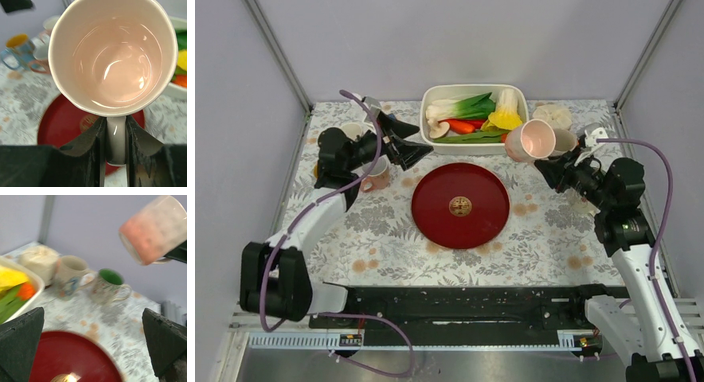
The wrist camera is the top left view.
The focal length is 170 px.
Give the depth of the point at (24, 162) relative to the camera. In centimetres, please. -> In this image, the depth of the point at (24, 162) is roughly 3.4 centimetres.
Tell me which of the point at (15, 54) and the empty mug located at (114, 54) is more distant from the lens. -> Of the point at (15, 54) and the empty mug located at (114, 54), the more remote from the camera is the point at (15, 54).
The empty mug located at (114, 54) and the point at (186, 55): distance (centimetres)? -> Going straight from the empty mug located at (114, 54) to the point at (186, 55) covers 36.6 centimetres.
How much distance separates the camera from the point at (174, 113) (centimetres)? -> The point at (174, 113) lies at roughly 43.8 centimetres from the camera.
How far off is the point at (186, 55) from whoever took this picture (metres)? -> The range from the camera to the point at (186, 55) is 0.425 metres.
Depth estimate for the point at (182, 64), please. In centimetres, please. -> The point at (182, 64) appears at a camera distance of 41.2 centimetres.
